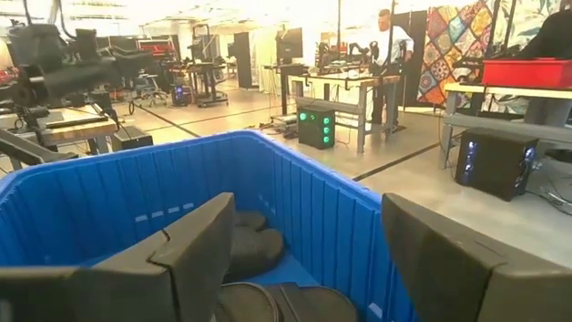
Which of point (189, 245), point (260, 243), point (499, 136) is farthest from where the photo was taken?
point (499, 136)

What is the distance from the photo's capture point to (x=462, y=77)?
9.487 ft

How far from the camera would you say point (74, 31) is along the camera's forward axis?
563 mm

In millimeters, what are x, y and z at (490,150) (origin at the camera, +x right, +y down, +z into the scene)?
(1700, -83, 2443)

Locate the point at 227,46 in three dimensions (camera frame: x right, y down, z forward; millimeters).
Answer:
(-1148, -2245, 5722)

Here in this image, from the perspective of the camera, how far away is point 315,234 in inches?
17.67

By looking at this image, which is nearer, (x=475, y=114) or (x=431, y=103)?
(x=475, y=114)

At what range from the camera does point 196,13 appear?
17.605 feet

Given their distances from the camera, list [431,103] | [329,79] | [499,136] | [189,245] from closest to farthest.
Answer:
[189,245], [499,136], [329,79], [431,103]

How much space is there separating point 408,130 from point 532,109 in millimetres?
1991

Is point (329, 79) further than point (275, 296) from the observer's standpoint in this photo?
Yes

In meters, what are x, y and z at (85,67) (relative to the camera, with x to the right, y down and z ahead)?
(-0.404, -0.187, 0.581)

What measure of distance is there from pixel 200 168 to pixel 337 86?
3312 millimetres

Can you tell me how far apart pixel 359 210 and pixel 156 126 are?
210.11 inches

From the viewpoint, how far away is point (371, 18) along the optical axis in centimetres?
412.2

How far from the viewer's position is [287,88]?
4.920 m

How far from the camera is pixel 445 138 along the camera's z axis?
3002 millimetres

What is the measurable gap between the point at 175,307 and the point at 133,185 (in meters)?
0.546

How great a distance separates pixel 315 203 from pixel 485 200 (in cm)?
258.8

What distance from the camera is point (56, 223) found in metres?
0.493

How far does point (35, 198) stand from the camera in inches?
18.49

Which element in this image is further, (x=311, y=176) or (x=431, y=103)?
(x=431, y=103)

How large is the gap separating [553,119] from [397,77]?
168.2cm
